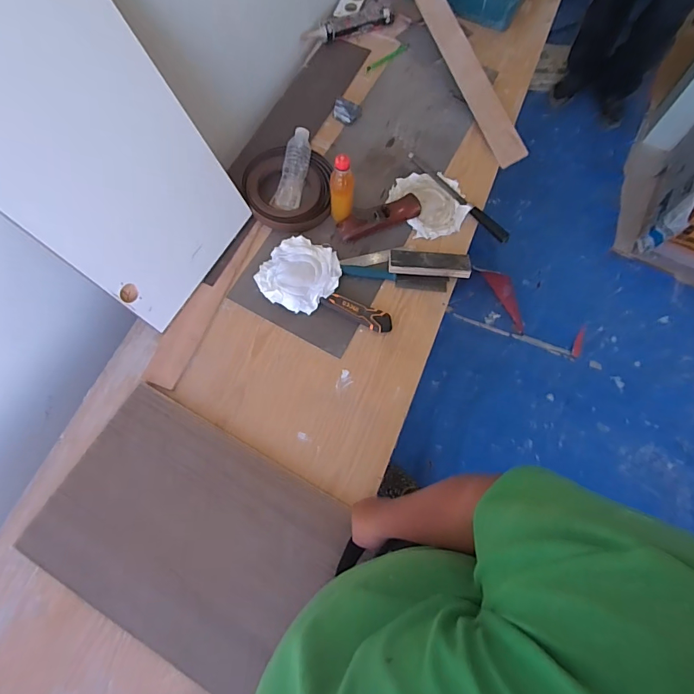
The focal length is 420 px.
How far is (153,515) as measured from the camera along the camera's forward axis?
2.452 ft

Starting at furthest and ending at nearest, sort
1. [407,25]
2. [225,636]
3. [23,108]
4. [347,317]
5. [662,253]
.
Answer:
[662,253] > [407,25] > [347,317] > [225,636] > [23,108]

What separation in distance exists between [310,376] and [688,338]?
1.46 m

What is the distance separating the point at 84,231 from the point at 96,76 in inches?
9.00

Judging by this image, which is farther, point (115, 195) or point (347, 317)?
point (347, 317)

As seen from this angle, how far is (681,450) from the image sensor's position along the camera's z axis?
1.36 meters

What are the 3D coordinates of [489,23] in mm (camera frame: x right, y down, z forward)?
(411, -934, 1213)

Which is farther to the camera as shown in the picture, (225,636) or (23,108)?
(225,636)

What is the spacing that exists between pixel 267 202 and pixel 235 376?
41.1 centimetres

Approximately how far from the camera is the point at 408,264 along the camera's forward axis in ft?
3.02

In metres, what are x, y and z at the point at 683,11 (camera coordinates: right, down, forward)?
(1.220, -1.216, 1.522)

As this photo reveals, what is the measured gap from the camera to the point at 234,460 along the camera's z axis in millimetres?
788

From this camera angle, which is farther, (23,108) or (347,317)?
(347,317)

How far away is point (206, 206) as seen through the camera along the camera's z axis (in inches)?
33.37

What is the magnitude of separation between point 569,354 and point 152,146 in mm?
1409

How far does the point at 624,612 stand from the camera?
15.8 cm

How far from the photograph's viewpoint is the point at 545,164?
1.79 metres

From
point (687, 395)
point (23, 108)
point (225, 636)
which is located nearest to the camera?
point (23, 108)

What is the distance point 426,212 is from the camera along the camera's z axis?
983mm

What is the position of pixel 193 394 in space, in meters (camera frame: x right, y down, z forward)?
(-0.305, 0.094, 0.834)

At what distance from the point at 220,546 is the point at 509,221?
1575mm

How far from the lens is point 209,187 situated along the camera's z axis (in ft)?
2.75

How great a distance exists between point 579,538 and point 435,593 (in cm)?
13.5
